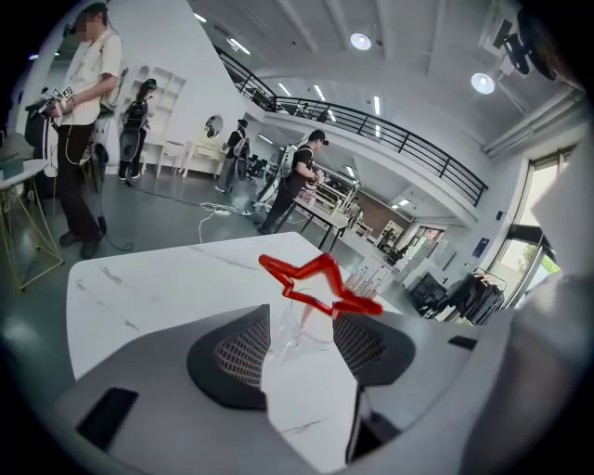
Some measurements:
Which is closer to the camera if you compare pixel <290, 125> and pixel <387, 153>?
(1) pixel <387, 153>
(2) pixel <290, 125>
(1)
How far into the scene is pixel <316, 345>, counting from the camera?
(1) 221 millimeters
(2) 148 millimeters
(1)
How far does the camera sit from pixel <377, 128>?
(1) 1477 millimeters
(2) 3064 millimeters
(2)
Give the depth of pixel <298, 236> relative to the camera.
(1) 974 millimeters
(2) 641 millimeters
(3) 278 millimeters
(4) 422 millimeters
(2)
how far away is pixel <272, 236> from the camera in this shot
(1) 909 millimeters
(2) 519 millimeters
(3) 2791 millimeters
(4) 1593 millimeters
(2)
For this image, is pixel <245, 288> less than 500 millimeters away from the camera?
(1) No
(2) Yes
(2)
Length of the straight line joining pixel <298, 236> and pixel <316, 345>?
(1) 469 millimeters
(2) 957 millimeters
(1)
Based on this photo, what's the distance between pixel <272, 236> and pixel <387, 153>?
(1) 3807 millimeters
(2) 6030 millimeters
(1)
